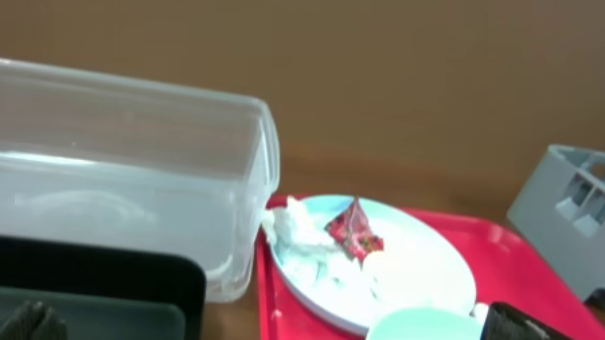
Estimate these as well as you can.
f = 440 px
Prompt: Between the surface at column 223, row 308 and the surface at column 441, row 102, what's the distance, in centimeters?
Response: 44.4

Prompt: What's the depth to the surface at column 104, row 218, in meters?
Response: 0.346

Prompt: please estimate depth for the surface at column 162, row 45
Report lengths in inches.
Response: 21.8

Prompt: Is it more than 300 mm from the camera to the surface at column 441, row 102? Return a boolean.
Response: true

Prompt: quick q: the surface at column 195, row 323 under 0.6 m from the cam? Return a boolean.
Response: true

